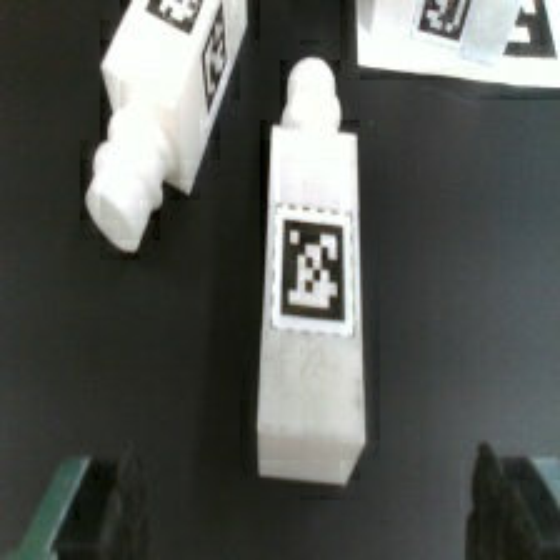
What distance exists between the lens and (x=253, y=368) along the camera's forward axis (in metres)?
0.146

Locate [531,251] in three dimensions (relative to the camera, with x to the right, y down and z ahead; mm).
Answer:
(102, -6, 164)

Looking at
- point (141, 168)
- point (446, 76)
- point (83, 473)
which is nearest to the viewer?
point (83, 473)

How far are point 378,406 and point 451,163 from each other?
7.5 cm

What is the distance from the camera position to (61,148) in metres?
0.172

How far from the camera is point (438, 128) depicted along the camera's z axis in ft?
0.596

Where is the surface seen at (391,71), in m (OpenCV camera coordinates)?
(0.052, -0.055, 0.191)

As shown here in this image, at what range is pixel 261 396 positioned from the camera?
0.367 ft

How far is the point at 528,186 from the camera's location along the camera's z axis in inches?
6.84

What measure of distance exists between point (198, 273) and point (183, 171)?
2.4 centimetres

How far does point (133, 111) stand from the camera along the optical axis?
0.146 meters

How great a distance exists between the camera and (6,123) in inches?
6.87

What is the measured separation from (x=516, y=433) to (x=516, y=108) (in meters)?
0.092

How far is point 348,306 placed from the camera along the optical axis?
122 millimetres

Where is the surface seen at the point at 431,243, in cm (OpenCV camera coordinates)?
(6.1, -0.7, 16.4)

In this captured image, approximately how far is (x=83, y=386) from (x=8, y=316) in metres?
0.035

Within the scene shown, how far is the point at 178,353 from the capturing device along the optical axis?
0.147 m

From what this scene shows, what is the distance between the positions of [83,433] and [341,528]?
0.296 ft

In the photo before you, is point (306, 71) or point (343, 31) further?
point (343, 31)

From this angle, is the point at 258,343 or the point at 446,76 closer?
the point at 258,343

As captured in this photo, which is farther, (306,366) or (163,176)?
(163,176)

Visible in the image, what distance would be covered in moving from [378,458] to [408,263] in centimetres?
4.8

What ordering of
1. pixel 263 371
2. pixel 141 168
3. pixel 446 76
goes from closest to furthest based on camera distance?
pixel 263 371
pixel 141 168
pixel 446 76
